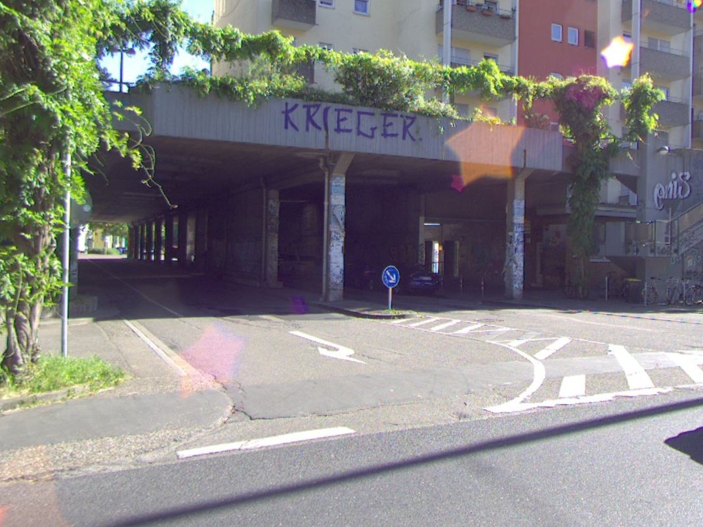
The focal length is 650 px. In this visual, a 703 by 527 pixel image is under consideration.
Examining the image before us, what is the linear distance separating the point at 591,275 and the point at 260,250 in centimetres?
1574

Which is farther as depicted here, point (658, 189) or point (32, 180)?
point (658, 189)

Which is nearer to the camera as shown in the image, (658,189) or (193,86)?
(193,86)

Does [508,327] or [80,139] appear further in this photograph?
[508,327]

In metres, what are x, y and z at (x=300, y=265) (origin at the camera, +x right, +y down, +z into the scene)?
(-3.21, 0.11, 41.05)

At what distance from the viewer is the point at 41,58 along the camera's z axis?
730 cm

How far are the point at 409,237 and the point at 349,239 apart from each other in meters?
7.15

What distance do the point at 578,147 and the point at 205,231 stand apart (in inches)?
928

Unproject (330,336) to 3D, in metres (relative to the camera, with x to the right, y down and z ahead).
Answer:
(-0.39, 1.35, 12.58)

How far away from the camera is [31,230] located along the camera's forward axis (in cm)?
746

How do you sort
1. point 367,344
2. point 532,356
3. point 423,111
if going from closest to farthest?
point 532,356 < point 367,344 < point 423,111

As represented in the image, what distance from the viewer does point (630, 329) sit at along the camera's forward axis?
45.7 ft

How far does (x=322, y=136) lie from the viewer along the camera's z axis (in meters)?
20.6

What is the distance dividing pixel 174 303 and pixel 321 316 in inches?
242

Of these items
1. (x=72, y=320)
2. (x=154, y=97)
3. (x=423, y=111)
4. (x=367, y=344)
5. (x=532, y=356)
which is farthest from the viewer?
(x=423, y=111)

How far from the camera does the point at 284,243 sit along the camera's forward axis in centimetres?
5052

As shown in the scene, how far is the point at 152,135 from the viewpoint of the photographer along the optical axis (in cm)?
2034

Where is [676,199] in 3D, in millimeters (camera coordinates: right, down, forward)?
(13848, -2636, 26856)

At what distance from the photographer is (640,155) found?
25946 millimetres

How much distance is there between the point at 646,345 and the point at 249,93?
13.4m

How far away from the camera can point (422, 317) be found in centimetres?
1653

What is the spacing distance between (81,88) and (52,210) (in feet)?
4.92

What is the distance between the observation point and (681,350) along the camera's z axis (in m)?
10.5
